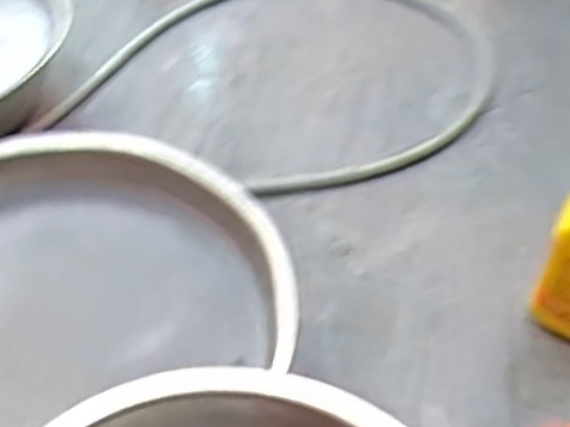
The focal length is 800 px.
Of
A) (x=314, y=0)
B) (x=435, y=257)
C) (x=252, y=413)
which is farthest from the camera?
(x=314, y=0)

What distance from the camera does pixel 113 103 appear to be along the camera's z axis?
1.87 m

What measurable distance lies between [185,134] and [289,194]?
1.191 feet

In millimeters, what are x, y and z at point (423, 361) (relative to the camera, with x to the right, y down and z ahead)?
(228, 245, 1374)

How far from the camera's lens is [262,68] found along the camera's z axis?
75.22 inches

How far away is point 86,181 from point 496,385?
766mm

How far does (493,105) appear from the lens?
5.972ft

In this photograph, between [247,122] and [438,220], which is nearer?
[438,220]

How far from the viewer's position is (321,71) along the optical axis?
6.274 ft

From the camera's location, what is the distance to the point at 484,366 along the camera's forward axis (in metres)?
1.39

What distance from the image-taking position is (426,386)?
4.393ft

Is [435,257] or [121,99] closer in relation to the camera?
[435,257]

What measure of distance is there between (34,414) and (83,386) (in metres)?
0.08

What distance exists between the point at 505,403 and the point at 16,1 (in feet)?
4.35

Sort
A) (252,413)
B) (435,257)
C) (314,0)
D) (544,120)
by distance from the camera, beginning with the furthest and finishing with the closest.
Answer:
1. (314,0)
2. (544,120)
3. (435,257)
4. (252,413)

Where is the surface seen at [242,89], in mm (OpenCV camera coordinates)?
(-100, -293, 1878)

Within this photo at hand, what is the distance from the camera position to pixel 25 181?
1.36 m

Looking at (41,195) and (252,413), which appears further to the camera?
(41,195)

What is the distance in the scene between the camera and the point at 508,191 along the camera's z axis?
1.67m

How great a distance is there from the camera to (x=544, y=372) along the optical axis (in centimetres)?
139.3

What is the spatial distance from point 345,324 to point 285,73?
0.74 m

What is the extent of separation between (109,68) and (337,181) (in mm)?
637

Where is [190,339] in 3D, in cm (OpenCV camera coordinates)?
(-14.3, 19.1, 122.7)
